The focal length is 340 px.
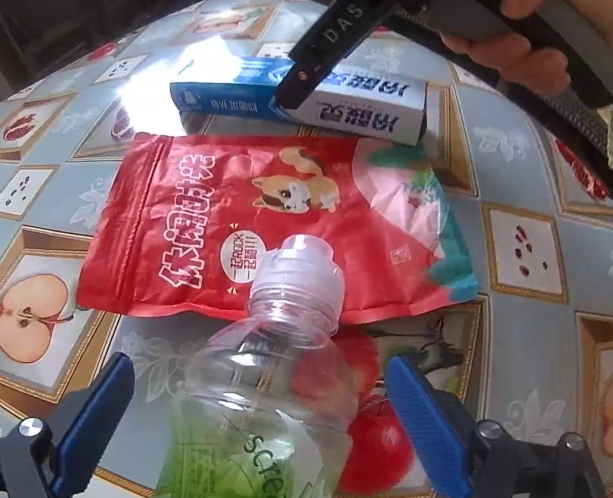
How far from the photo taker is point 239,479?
0.252 feet

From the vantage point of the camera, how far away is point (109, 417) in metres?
0.079

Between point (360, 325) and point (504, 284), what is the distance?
0.092 metres

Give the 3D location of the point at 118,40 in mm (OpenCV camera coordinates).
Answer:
(-273, -330, 393)

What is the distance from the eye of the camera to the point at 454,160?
0.225m

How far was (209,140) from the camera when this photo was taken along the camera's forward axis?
215 mm

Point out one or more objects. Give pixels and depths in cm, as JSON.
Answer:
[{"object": "box", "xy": [361, 111], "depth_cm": 20.9}, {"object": "counter", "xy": [182, 41], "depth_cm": 34.6}, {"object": "red snack bag", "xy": [256, 222], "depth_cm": 18.6}]

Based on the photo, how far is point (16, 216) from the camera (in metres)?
0.205

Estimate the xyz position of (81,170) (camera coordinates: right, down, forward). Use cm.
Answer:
(-18.2, -6.8, 23.1)

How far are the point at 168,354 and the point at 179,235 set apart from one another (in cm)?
6.3

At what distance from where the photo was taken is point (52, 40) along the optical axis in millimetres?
863

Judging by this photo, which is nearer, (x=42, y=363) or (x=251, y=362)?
(x=251, y=362)

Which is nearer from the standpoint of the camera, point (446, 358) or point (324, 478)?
point (324, 478)

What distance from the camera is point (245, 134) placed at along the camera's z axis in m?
0.240

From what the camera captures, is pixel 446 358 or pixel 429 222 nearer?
pixel 446 358

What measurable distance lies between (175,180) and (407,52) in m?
0.270

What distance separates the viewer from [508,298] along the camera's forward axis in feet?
0.564

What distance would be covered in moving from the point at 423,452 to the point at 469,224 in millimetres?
151
